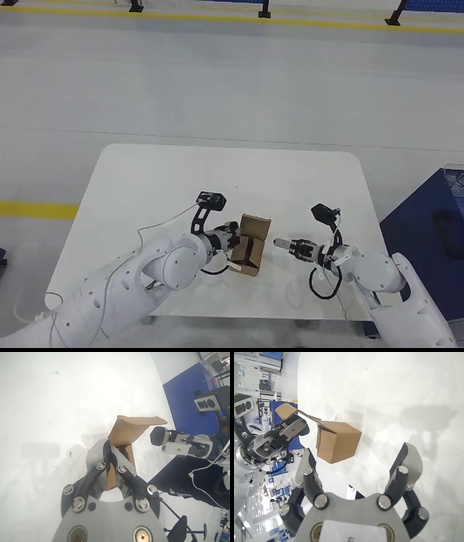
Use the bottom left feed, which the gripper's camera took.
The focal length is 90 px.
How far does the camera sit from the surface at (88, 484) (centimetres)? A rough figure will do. 7 cm
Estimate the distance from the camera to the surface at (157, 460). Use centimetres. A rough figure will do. 36 cm
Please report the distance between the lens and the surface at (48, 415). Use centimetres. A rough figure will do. 19 cm
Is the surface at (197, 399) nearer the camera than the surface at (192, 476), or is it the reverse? the surface at (197, 399)
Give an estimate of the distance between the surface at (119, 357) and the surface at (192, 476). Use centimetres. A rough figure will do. 81 cm
